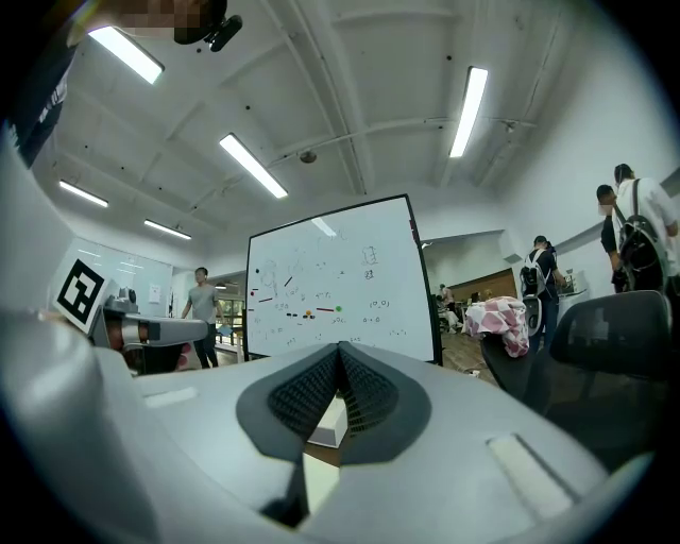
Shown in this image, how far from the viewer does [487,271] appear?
2.937 meters

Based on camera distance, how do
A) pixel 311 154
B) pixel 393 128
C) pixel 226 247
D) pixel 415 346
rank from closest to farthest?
pixel 415 346, pixel 311 154, pixel 393 128, pixel 226 247

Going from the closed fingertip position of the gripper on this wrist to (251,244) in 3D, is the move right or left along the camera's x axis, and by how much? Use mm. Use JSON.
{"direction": "left", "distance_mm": 716}

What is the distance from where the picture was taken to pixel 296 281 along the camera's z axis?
0.990 m

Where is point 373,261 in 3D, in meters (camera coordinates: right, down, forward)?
(0.180, -0.025, 0.853)

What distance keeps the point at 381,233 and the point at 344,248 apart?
0.747 feet

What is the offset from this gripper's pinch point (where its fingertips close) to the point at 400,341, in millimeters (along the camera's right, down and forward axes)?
(300, 314, 611)

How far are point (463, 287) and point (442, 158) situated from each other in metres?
3.676

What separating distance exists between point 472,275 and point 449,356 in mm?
2282

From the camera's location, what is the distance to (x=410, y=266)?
0.780m

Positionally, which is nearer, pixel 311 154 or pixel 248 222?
pixel 311 154

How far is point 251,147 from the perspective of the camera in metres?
2.081

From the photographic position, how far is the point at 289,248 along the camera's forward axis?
3.488 feet

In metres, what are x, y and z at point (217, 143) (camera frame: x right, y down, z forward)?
(-2.161, -2.161, 2.001)

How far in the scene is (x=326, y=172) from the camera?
115.15 inches

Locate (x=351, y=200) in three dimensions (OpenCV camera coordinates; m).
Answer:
(0.243, -1.436, 3.334)

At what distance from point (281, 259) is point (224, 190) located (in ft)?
7.179

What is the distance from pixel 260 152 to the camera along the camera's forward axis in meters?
2.179

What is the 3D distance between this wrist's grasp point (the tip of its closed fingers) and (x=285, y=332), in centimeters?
96.7

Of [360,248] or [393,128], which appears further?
[393,128]

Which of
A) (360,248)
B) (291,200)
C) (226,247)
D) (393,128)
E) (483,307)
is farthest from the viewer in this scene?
(226,247)

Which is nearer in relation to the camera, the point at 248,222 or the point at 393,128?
the point at 393,128

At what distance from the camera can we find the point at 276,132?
201.4 centimetres

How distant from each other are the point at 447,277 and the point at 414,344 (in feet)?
14.647

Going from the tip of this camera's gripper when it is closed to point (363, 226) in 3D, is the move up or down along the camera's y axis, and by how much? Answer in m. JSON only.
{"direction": "up", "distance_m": 0.284}

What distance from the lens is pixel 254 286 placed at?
1105 millimetres

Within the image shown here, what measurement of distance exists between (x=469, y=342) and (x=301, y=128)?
5.132 meters
